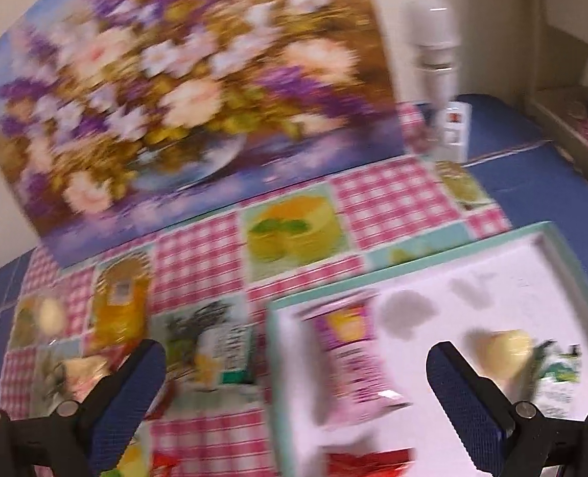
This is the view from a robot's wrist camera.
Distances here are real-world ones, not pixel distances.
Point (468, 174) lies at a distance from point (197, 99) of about 34 cm.
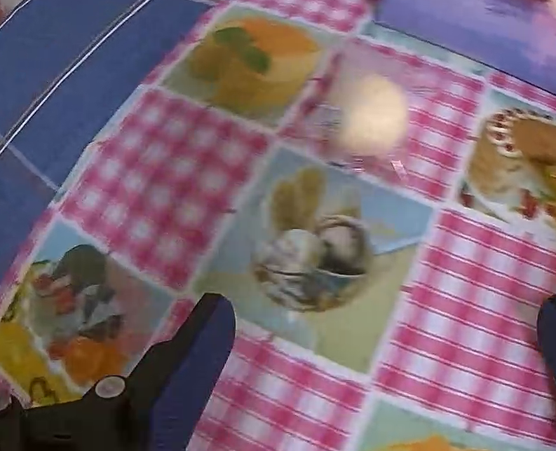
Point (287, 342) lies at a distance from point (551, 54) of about 29 cm.
